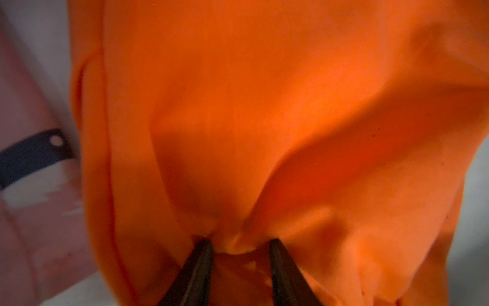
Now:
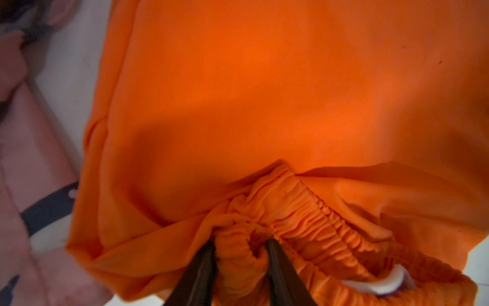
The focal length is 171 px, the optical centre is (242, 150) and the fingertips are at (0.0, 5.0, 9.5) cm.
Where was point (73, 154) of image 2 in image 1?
[52, 95]
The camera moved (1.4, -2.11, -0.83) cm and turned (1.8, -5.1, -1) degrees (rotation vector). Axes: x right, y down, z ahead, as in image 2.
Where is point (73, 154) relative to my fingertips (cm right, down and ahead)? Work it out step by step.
In image 1: (52, 95)
Lens distortion: small
Without the rotation = (52, 95) rotated by (-1.8, 5.1, 1) degrees = (85, 102)
Parallax in y = 102 - 154 = -52 px
Pixels from centre = 102 - 150 = -48 px
Depth = (focal length × move down - pixels from centre × move ahead) / parallax = (171 × (-2.11) - (-48) × (-0.83)) / (-52) = (-360.81 - 39.84) / (-52) = -400.65 / (-52) = 7.7 cm
Right of the camera = (x - centre x) × depth / focal length = (73 - 242) × 7.7 / 171 = -7.6 cm
Down from the camera = (y - centre y) × depth / focal length = (154 - 150) × 7.7 / 171 = 0.2 cm
From the fingertips = (right, down, depth) - fingertips = (-7.6, 0.2, 7.7) - (0.0, 5.0, 9.5) = (-7.6, -4.8, -1.8) cm
If I closed now, would that point be between the fingertips? no
